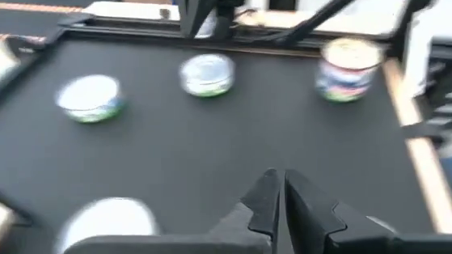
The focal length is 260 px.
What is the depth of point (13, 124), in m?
0.413
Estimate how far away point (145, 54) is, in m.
0.542
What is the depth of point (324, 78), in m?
0.450
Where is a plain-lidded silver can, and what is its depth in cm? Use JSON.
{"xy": [351, 59], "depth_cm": 42.1}
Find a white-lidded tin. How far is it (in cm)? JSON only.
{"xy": [88, 98], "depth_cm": 40.9}
